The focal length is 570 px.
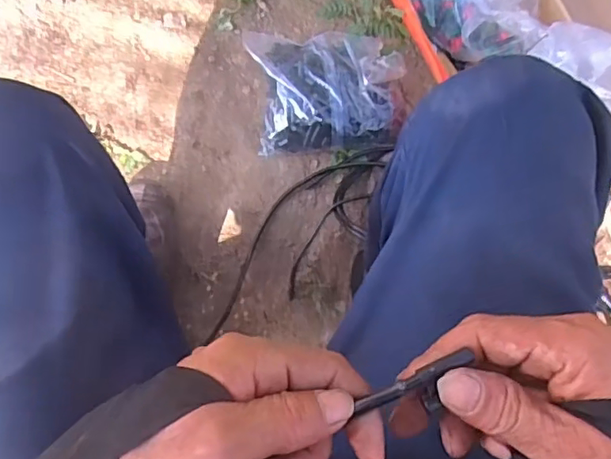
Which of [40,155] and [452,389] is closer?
[452,389]

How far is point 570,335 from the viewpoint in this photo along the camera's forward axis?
9.07 inches

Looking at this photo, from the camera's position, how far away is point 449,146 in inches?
12.74

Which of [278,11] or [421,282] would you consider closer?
[421,282]

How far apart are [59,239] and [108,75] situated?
1.853ft

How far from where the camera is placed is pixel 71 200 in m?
0.314

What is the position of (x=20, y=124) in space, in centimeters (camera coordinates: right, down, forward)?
(-15.2, -5.6, 30.5)

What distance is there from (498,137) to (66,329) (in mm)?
254

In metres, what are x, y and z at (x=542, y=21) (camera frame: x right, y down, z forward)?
(0.317, -0.278, 0.768)

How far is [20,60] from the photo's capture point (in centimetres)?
79.4

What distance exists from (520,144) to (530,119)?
0.015 metres

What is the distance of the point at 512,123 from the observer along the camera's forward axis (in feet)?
1.027

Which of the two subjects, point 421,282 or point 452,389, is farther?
point 421,282

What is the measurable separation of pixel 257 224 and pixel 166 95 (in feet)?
0.725

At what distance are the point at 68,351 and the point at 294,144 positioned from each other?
0.526 meters

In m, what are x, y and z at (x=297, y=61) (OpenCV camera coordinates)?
(-0.011, -0.229, 0.780)

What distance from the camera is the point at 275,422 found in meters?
0.213

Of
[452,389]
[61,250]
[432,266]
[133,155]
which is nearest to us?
[452,389]

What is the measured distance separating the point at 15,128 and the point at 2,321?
3.97 inches

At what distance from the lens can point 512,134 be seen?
1.028 feet

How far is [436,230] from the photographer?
334 mm

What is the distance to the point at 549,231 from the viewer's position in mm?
314

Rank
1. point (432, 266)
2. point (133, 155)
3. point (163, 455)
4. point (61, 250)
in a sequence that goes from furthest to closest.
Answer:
1. point (133, 155)
2. point (432, 266)
3. point (61, 250)
4. point (163, 455)
